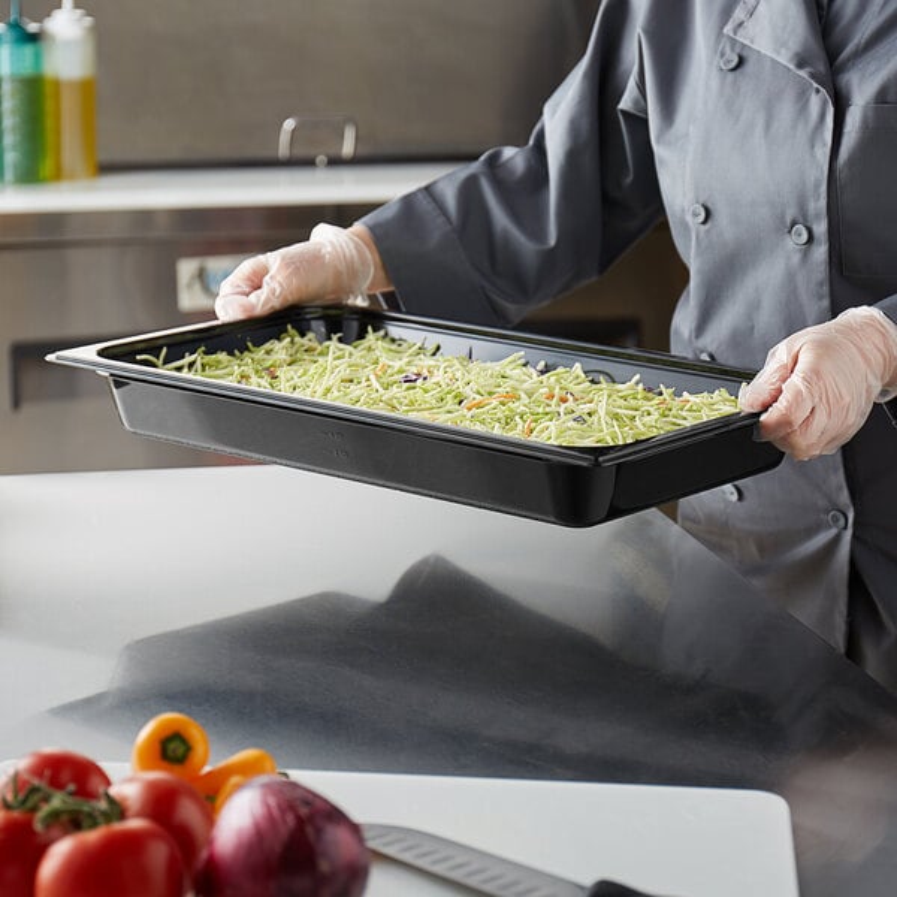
how long the black food pan at (431, 444) in real life
Roughly is fine.

Lengthwise, the black food pan at (431, 444) comes in at around 0.6 meters.

Find the depth of the black food pan at (431, 444). Roughly is fine.

The distance from the camera to the black food pan at (431, 444) is 1.8 meters.

I'm wondering how far the black food pan at (431, 444) is from the knife at (476, 864). Roughly is fine.

Straight-line distance, the knife at (476, 864) to the black food pan at (431, 444): 0.4 meters.

depth check: the red onion vs the clear plastic glove at (298, 275), which is farther

Of the red onion and the clear plastic glove at (298, 275), the more distant from the viewpoint is the clear plastic glove.

Quick one: is the red onion under 0.2 meters wide? Reply YES or NO.

YES

